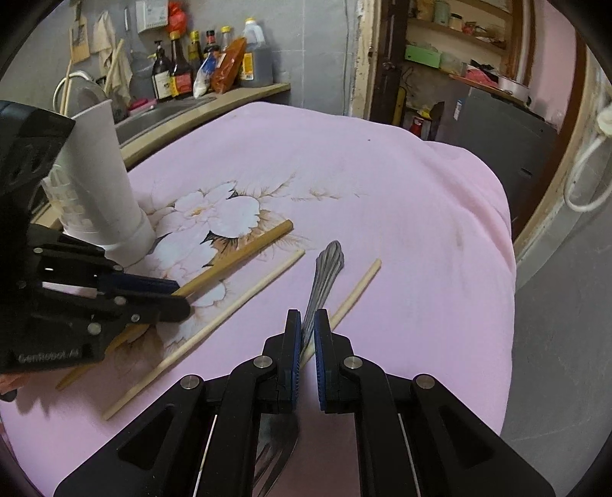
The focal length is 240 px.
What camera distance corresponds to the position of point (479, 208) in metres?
0.187

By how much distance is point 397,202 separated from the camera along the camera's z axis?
8.02 inches

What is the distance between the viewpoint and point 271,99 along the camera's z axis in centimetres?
61.3

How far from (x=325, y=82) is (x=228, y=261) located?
2.203 ft

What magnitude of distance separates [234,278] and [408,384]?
12.6cm

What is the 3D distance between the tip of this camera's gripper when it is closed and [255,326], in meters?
0.030

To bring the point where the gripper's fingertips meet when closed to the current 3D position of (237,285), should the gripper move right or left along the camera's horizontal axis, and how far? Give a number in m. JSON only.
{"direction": "left", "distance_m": 0.046}

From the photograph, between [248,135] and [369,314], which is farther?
[248,135]

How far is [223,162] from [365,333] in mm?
238

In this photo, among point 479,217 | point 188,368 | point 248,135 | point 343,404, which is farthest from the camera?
point 248,135

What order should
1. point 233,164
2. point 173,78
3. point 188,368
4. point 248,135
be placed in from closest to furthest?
point 188,368 < point 233,164 < point 248,135 < point 173,78

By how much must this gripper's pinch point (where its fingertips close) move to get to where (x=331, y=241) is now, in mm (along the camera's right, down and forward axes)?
(20, -47, 47)

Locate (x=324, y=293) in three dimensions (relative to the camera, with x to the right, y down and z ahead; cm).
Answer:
(1.3, 2.4, 14.6)

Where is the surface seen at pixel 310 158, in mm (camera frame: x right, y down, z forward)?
(8, -110, 251)

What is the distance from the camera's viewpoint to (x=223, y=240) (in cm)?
17.5

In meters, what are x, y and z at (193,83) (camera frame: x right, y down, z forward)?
(-0.366, -0.573, 0.561)

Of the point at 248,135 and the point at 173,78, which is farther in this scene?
the point at 173,78

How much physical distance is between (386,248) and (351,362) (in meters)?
0.111

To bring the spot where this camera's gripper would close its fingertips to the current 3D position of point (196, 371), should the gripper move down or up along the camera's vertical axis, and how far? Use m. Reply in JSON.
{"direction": "down", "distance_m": 0.031}

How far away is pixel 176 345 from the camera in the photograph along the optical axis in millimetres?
124

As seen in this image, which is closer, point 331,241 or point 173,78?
point 331,241

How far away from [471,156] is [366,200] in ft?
0.669

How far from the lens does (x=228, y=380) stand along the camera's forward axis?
69 mm

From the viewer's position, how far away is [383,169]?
238 millimetres

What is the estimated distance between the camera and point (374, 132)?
0.297m

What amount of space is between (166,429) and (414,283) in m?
0.159

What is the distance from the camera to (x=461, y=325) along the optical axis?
0.409ft
